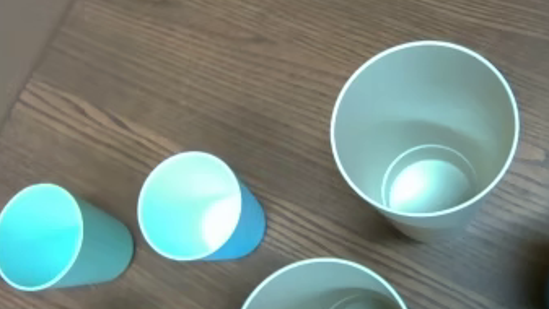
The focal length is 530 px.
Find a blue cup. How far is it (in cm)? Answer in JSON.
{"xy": [61, 244], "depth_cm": 44.4}
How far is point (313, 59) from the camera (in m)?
0.46
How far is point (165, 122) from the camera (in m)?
0.47
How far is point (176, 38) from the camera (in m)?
0.49
